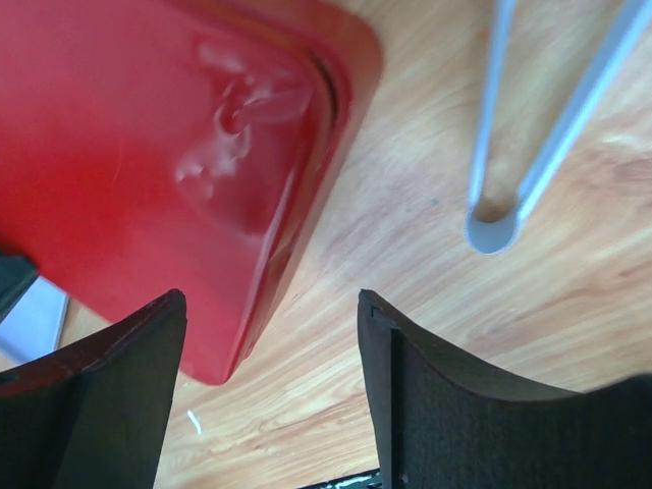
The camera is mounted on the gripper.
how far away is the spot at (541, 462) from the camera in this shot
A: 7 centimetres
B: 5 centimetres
B
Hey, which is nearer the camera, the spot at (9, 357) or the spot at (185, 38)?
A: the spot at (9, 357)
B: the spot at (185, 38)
B
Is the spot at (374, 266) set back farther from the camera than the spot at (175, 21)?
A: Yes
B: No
A
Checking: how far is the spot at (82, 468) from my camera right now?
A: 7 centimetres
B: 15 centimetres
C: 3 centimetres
A
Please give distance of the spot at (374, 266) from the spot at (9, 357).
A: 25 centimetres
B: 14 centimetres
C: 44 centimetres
C
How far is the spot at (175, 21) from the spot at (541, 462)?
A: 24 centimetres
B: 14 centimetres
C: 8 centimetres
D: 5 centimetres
B
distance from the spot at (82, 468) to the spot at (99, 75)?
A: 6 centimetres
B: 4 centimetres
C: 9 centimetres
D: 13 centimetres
D
